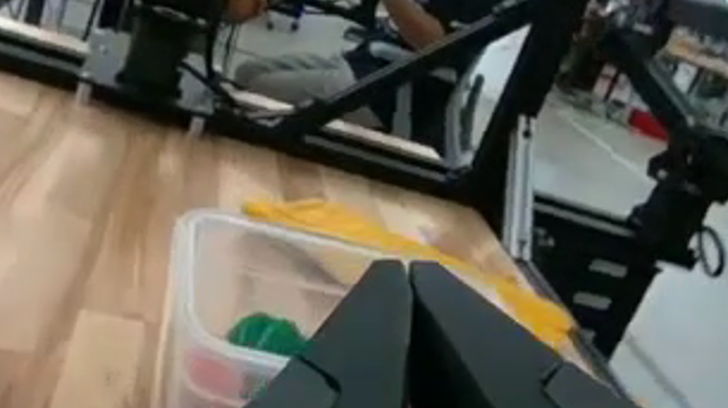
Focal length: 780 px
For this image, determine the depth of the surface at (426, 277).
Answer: 10.0 centimeters
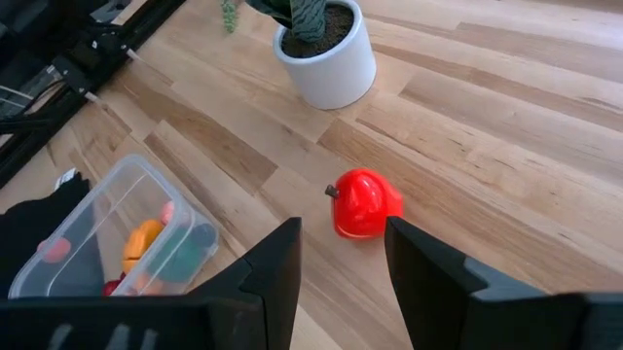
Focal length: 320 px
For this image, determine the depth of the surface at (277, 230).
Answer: 9.3 centimeters
